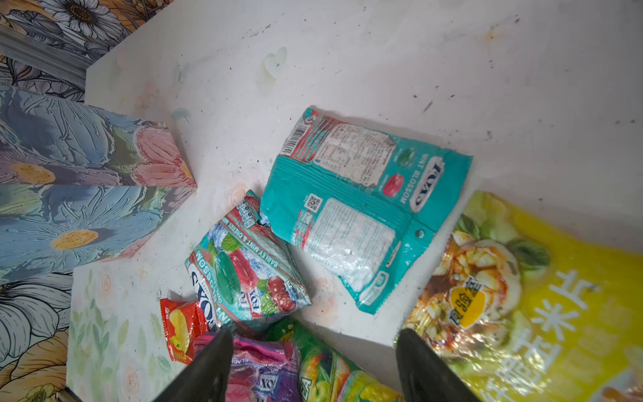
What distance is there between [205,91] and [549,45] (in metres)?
0.366

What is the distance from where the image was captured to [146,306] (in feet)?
1.211

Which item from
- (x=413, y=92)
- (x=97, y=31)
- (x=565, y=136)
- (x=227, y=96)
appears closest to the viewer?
(x=565, y=136)

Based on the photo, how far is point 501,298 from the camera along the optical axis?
0.132 meters

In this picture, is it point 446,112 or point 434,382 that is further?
point 446,112

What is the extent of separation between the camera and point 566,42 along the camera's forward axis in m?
0.147

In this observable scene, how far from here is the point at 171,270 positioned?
0.342m

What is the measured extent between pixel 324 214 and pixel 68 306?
71.3 centimetres

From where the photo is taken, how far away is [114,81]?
47.2 centimetres

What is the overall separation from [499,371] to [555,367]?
0.026m

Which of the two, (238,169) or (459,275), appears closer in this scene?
(459,275)

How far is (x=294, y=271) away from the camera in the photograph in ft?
0.720

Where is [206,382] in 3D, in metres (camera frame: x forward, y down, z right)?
(0.070, 0.050, -0.034)

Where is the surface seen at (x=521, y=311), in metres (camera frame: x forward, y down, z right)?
(0.126, 0.053, 0.116)

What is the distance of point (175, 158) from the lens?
0.313 metres

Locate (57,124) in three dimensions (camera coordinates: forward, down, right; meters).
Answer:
(0.216, -0.077, -0.248)

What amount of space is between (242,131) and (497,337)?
0.299 m

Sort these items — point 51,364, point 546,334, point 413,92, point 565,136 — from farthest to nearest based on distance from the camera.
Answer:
1. point 51,364
2. point 413,92
3. point 565,136
4. point 546,334

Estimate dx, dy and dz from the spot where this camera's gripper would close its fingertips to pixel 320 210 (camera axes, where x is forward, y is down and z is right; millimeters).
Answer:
(87, -50, 3)

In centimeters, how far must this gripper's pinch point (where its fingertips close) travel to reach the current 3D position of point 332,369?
11.6

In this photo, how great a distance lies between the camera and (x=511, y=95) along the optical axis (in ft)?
0.522

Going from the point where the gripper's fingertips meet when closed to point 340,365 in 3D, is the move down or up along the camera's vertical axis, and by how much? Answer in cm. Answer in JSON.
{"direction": "down", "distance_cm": 6.9}

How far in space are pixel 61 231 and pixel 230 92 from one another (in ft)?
0.779

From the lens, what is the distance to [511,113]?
159mm

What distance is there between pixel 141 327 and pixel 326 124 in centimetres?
42.5

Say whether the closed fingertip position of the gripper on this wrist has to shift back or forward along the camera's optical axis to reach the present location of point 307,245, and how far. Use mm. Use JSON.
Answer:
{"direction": "forward", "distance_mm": 85}
